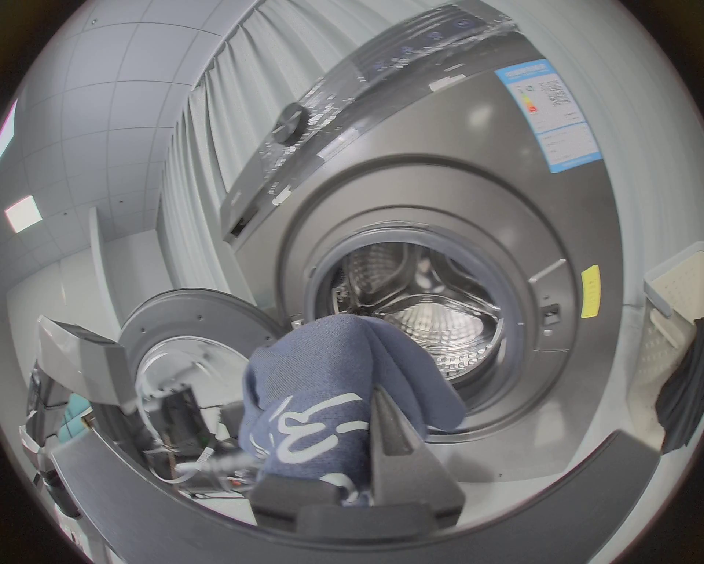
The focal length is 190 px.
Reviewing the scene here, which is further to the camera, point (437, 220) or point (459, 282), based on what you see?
point (459, 282)

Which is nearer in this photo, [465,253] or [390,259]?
[465,253]

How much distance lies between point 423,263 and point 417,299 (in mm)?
111

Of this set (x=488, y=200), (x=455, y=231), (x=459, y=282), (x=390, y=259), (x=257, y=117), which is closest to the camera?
(x=488, y=200)

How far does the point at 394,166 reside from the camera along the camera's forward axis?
0.601 feet

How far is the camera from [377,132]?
0.559 ft

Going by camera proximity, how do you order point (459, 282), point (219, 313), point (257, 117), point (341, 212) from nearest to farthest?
point (341, 212) → point (219, 313) → point (459, 282) → point (257, 117)

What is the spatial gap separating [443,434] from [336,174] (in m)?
0.459

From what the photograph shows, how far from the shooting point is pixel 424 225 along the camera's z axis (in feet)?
0.622

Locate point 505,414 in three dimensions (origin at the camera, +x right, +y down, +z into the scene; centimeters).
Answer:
(22.9, 19.8, 20.1)

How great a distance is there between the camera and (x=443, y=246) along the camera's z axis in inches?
7.28

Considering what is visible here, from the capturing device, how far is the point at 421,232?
0.191 m

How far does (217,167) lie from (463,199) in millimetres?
1676

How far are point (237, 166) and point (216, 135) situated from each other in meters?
0.472

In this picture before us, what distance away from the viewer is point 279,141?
21.2 cm

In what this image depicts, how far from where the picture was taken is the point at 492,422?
215mm

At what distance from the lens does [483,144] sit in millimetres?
130

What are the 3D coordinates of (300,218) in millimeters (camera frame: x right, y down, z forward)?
(-76, -94, 269)

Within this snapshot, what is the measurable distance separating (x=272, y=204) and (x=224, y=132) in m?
1.450

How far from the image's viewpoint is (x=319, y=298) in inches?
12.49

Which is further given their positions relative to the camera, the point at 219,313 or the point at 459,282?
the point at 459,282

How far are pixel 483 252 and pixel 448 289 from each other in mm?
334

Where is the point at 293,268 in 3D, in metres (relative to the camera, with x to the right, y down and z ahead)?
(-0.100, -0.023, 0.317)
